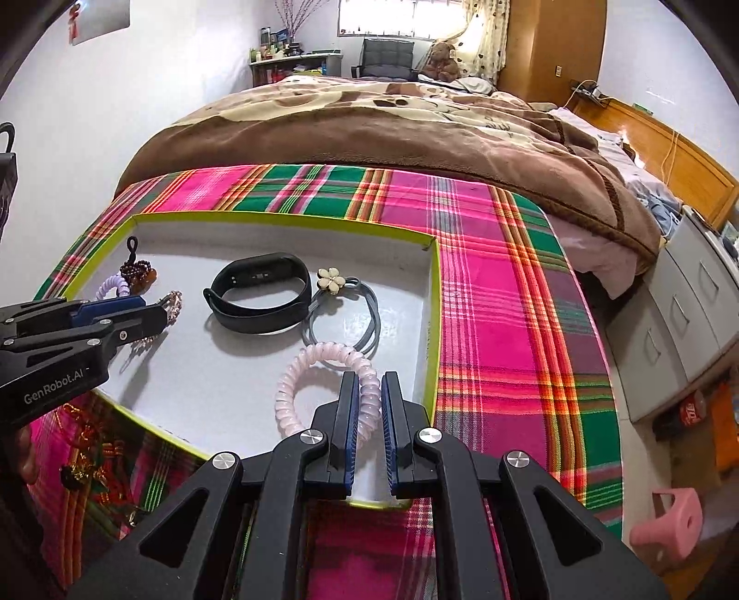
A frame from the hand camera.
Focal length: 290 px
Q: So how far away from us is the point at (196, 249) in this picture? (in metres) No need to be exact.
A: 0.20m
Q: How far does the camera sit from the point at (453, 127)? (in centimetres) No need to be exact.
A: 65cm
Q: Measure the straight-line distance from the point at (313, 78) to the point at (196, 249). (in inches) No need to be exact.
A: 64in
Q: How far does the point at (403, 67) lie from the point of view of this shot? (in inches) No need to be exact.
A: 70in
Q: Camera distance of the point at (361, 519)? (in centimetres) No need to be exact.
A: 10cm
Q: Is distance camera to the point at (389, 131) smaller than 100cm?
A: Yes
